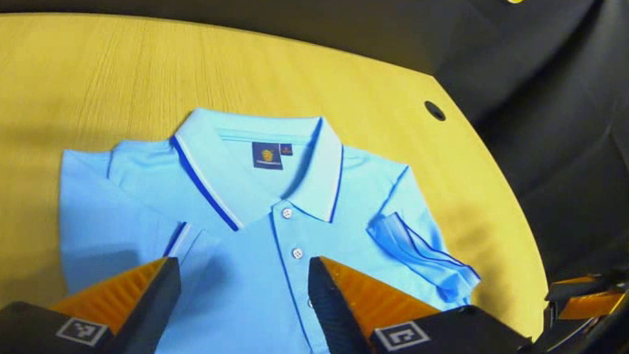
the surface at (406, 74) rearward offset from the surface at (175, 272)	0.413 m
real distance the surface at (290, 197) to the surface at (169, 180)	0.099 m
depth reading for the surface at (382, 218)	0.283 m
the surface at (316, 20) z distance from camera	0.339 m
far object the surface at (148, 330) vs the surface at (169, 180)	the surface at (169, 180)
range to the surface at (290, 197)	0.242 m
